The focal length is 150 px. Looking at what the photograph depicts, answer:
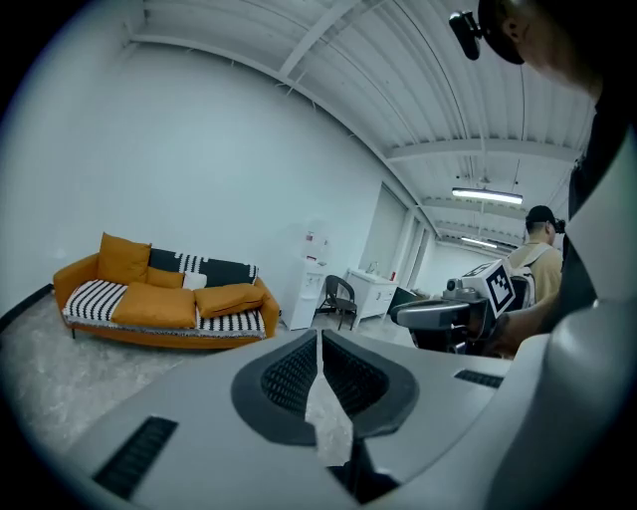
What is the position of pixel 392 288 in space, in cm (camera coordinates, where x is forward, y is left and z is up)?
(256.3, -136.6, -59.4)

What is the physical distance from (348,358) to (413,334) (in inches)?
7.81

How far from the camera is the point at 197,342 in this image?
2.477 feet

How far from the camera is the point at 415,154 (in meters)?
1.737

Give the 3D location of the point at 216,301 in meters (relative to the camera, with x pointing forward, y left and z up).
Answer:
(0.868, 0.678, -0.302)

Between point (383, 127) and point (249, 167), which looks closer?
point (249, 167)

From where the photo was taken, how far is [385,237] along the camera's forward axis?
3.197m

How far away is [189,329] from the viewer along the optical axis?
0.716 metres

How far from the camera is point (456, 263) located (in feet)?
13.445

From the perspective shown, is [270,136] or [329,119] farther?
[329,119]

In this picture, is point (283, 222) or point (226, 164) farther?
point (283, 222)

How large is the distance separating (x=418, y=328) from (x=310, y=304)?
5.322 feet

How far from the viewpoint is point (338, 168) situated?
1889 mm

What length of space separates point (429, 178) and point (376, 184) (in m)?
1.256

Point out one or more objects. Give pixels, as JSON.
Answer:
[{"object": "sofa", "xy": [164, 298]}, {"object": "person", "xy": [541, 255]}]

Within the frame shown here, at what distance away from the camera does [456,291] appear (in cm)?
18.9

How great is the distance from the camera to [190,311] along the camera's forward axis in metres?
0.742

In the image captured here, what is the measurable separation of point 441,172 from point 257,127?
3.019m
